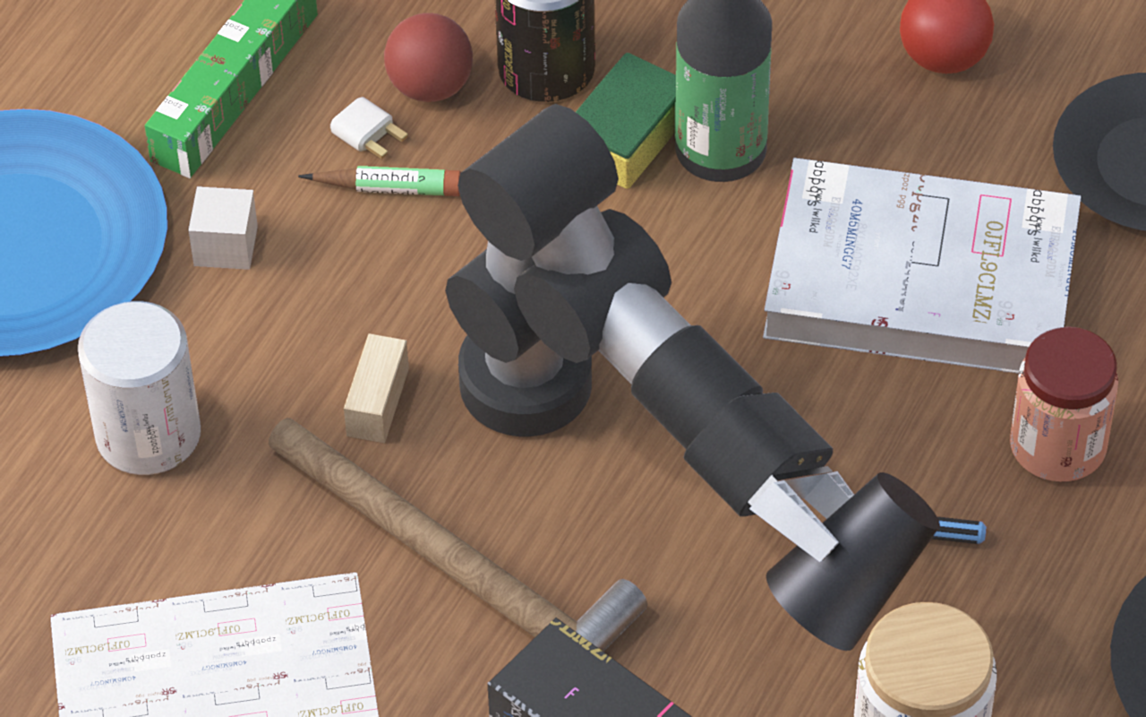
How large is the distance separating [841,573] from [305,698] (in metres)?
0.376

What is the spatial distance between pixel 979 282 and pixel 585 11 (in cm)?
35.6

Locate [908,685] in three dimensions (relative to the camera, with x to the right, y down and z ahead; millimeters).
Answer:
(210, 204, 2321)

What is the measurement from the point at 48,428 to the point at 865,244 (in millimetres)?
597

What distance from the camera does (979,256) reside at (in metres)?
2.660

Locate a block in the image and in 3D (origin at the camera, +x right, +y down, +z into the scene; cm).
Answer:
[376, 388], at (-13.7, 2.1, 259.4)

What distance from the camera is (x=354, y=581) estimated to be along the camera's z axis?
253.8 cm

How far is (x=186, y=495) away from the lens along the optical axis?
2.583 meters

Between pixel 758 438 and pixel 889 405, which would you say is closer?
pixel 758 438

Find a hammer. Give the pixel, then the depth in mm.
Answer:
(450, 546), 2524 mm

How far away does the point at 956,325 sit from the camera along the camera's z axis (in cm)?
262.3

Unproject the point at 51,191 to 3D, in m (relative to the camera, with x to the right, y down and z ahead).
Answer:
(-0.386, -0.124, 2.745)

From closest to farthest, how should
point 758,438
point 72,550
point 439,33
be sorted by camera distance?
point 758,438, point 72,550, point 439,33

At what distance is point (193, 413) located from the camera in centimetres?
257.9

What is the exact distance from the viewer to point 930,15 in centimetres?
276.4

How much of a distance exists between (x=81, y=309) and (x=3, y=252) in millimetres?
88

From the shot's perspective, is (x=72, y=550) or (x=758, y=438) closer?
(x=758, y=438)

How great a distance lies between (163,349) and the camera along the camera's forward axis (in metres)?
2.522

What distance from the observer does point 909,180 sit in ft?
8.871
